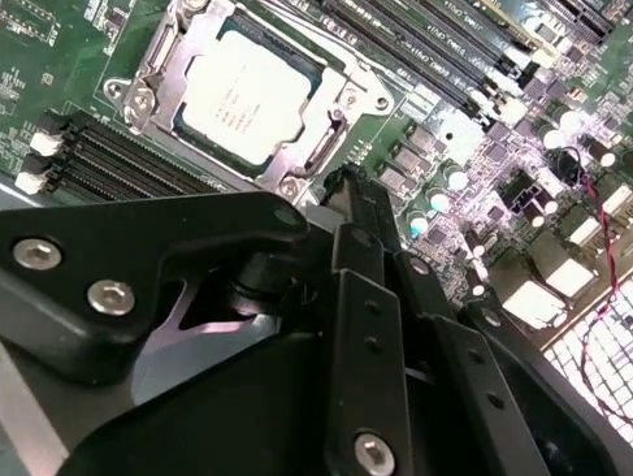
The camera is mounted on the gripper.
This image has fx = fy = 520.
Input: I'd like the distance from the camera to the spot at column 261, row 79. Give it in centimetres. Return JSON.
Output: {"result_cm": 20.1}
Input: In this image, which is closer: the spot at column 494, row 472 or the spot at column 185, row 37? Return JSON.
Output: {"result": "spot at column 494, row 472"}
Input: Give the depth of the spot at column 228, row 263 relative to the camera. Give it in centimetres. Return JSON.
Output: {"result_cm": 10.6}
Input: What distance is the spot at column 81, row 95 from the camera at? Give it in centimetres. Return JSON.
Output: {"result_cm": 21.5}
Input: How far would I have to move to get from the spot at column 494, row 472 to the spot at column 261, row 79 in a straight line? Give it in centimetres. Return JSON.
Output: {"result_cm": 16.7}
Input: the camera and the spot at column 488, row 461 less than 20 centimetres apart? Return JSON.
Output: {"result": true}
